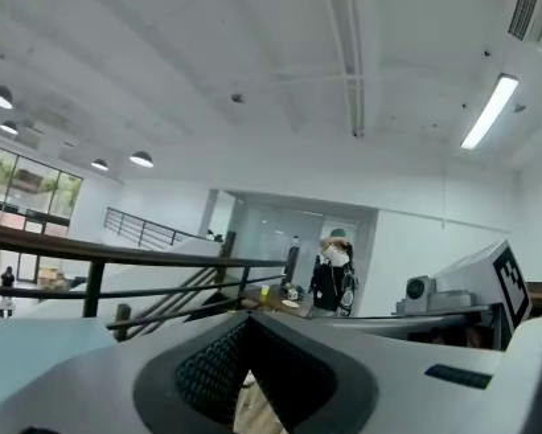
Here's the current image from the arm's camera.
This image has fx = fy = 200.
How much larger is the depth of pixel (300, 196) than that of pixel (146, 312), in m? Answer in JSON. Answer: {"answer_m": 1.26}
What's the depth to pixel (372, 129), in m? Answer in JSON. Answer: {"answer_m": 3.11}
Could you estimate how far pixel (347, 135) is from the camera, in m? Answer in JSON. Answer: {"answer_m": 3.50}
